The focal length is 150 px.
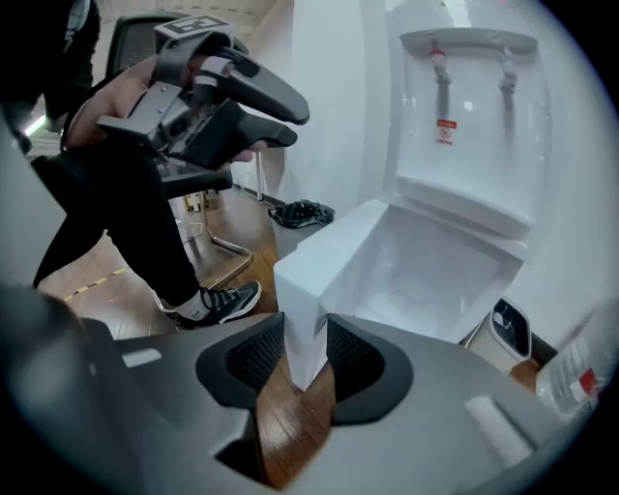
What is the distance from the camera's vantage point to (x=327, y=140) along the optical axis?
541 mm

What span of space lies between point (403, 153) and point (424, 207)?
0.100 metres

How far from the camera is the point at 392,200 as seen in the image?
0.802ft

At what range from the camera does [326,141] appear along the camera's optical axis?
54.7cm

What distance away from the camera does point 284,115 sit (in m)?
0.101

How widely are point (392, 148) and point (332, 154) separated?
0.393 metres

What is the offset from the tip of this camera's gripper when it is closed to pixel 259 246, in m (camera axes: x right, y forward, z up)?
(-0.305, 0.799, 0.038)

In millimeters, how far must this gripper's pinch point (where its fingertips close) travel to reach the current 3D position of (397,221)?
251

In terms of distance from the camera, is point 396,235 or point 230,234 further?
point 230,234

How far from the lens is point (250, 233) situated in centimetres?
106.9

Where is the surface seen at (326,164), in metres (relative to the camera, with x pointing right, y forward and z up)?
(0.078, 0.592, 0.345)

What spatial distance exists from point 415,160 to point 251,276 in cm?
71.1

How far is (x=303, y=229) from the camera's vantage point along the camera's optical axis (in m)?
0.477

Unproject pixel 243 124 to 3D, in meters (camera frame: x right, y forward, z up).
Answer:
(-0.070, 0.123, 0.129)

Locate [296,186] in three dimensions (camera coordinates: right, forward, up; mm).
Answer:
(-72, 829, 341)

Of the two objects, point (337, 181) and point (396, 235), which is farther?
point (337, 181)

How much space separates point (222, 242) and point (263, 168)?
1.351 meters

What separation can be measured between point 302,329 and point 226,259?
2.611 ft

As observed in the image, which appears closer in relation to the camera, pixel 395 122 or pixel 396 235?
pixel 395 122

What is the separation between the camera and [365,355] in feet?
0.210

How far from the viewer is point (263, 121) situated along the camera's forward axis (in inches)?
5.17

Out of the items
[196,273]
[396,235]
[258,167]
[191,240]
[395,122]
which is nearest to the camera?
[395,122]

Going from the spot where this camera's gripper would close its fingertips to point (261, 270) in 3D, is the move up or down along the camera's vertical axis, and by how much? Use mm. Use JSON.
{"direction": "down", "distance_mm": 78}

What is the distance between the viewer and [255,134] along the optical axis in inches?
5.18

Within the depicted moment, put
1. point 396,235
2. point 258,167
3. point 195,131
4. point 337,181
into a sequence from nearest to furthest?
point 195,131 → point 396,235 → point 337,181 → point 258,167

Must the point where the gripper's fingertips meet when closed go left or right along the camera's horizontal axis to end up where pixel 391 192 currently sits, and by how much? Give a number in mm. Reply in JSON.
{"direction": "right", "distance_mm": 160}

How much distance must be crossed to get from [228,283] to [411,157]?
2.504 feet
